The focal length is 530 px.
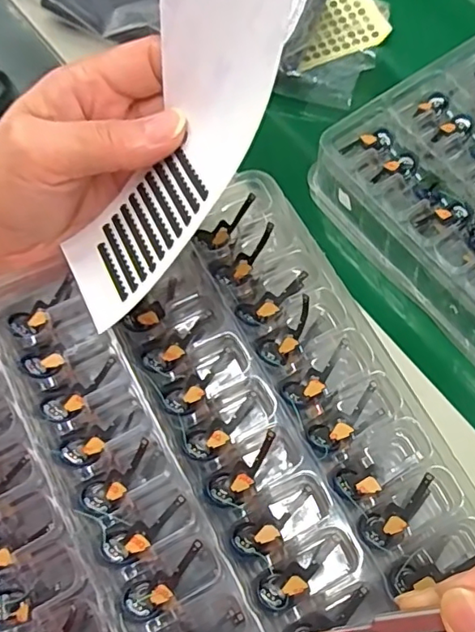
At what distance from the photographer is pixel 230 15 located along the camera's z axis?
218mm

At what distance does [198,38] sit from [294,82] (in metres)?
0.208

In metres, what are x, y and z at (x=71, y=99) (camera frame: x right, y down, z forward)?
(-0.061, -0.081, 0.264)

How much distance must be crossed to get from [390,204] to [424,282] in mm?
52

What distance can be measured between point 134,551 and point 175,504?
0.026 meters

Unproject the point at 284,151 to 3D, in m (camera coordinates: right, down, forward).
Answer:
(0.046, -0.120, 0.462)

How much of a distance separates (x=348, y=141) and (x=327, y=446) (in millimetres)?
214

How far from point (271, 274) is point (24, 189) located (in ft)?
0.346

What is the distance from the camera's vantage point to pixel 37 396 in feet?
0.876

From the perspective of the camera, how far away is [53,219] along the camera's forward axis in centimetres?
27.0

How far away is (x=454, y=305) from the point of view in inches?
11.61

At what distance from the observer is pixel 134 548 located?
0.721 feet

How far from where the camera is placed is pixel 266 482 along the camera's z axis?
0.220m

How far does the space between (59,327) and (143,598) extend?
134 millimetres

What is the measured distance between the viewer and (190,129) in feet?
0.831

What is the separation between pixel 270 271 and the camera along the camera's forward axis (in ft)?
0.899

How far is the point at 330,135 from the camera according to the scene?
356 mm

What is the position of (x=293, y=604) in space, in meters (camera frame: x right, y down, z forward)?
(0.023, 0.119, 0.195)
